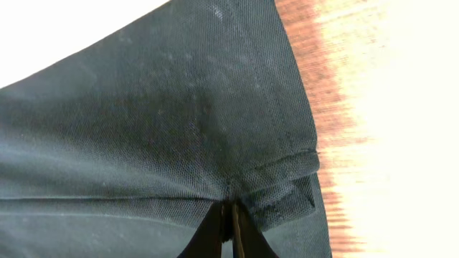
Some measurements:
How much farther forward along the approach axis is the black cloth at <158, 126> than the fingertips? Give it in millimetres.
About 65 mm along the axis.

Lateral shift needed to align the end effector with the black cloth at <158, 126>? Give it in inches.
Just about 1.8 in to the left.

